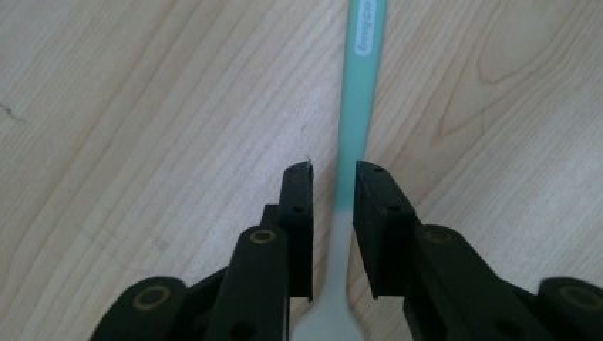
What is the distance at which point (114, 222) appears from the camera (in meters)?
0.146

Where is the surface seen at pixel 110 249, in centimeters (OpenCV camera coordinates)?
(-9.2, 3.8, 14.7)

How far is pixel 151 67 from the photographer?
143mm

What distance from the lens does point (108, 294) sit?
0.484 ft

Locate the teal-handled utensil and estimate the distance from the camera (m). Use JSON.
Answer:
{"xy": [360, 107], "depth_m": 0.131}

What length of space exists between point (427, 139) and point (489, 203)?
0.037 m

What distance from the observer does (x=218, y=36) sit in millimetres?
139

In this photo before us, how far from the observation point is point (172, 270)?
144mm

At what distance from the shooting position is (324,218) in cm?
12.5

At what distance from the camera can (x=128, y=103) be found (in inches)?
5.67

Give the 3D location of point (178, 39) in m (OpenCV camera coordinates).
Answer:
(-0.057, -0.061, 0.141)

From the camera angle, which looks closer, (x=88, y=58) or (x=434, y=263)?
(x=434, y=263)

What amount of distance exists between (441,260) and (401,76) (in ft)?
0.301

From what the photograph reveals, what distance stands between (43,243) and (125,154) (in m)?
0.062

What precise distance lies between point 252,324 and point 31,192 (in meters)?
0.161

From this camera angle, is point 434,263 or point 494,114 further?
point 494,114

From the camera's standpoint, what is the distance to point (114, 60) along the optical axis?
0.144m
